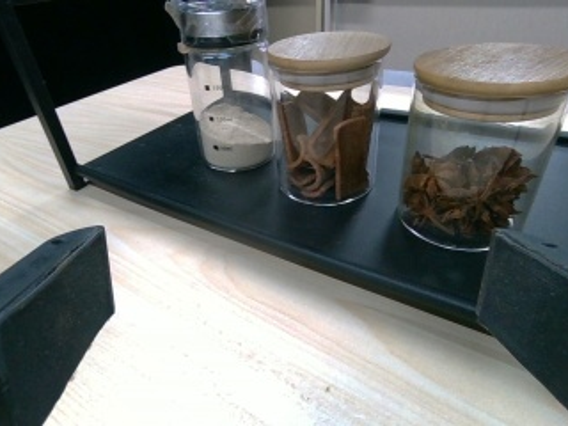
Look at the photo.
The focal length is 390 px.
length the star-anise jar near <494, 87> please
[A] 18.9 cm
[B] 9.8 cm
[C] 5.1 cm
Answer: [B] 9.8 cm
